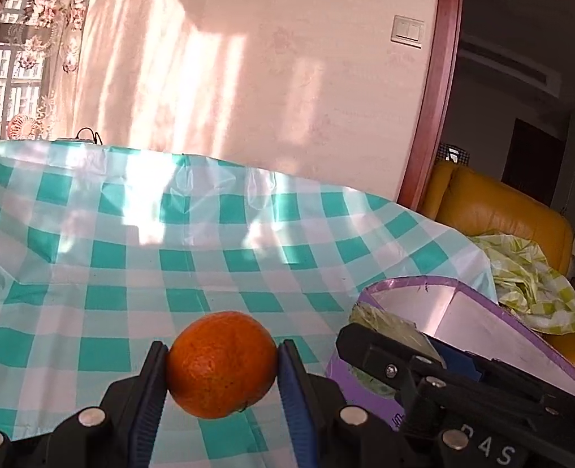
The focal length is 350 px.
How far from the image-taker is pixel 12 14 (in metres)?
0.737

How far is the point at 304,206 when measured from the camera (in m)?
0.711

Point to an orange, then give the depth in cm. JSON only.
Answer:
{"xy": [221, 364], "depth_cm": 9.6}

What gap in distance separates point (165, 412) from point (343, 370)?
0.194 m

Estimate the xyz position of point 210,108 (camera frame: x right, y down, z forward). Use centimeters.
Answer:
(-24.7, -43.2, 111.7)

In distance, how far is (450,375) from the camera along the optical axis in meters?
0.109

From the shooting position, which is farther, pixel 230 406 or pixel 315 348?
pixel 315 348

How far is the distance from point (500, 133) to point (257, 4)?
437.3 cm

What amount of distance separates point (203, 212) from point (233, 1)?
33.38 inches

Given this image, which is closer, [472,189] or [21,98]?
[21,98]

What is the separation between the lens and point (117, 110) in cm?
97.8

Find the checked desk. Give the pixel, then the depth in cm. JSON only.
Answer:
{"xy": [12, 290], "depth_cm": 34.9}

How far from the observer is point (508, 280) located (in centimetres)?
108.8

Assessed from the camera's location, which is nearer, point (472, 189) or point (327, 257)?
point (327, 257)

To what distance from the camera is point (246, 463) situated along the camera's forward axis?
0.248 metres

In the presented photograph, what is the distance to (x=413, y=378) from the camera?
4.39 inches

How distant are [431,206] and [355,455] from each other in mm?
1621

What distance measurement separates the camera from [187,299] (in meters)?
0.464

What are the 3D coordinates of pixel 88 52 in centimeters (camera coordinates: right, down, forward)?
(-67.7, -68.1, 98.8)
